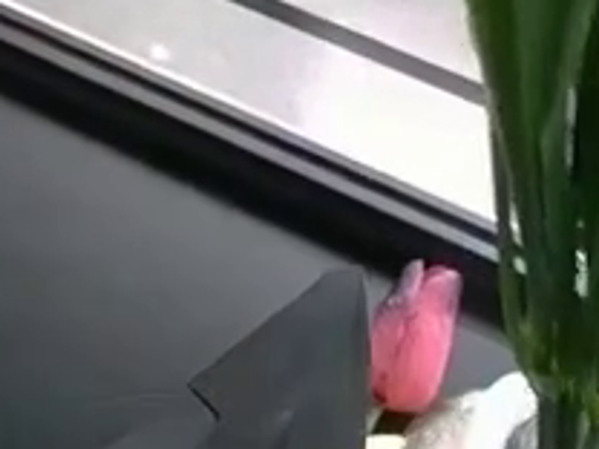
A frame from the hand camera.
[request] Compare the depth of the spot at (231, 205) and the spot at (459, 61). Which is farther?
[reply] Of the spot at (231, 205) and the spot at (459, 61), the one with the larger depth is the spot at (459, 61).
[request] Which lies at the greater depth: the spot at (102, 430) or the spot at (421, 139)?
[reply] Between the spot at (421, 139) and the spot at (102, 430), the one that lies farther from the camera is the spot at (421, 139).
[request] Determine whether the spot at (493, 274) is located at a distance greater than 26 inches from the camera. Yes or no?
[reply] no
